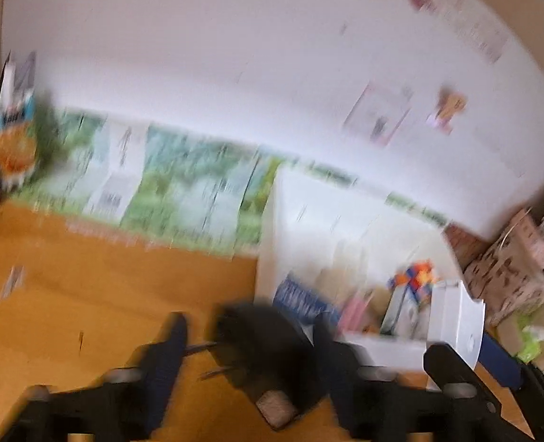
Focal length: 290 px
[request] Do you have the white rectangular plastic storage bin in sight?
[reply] Yes
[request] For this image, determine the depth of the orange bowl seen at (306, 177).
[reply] I don't see an orange bowl.
